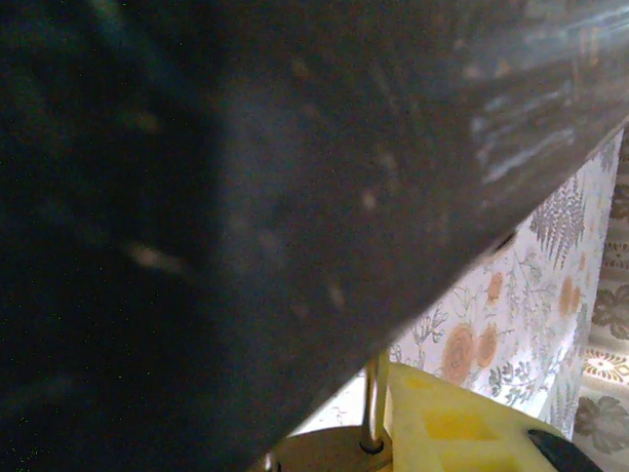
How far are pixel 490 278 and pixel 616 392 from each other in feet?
1.28

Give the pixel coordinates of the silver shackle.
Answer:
(372, 402)

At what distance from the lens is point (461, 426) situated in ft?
0.23

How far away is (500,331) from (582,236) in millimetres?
201

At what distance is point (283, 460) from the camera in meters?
0.08

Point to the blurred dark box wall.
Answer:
(188, 197)

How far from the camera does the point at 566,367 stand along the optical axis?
0.41 m

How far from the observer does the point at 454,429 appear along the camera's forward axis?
0.07 meters

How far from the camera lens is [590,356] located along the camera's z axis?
510 mm

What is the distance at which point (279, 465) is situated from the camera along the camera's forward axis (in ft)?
0.25

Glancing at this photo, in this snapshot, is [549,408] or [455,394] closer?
[455,394]

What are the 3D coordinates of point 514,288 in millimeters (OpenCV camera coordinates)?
(141, 37, 280)

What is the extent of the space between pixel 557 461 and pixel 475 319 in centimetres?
19.5

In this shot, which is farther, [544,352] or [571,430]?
[571,430]

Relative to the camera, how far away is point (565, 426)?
1.469 ft

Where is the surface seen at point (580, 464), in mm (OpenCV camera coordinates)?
(36, 31, 54)

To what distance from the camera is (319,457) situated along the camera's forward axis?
0.08 metres

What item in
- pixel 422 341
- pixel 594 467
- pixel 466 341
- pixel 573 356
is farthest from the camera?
pixel 573 356

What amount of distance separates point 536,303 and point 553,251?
0.167 feet
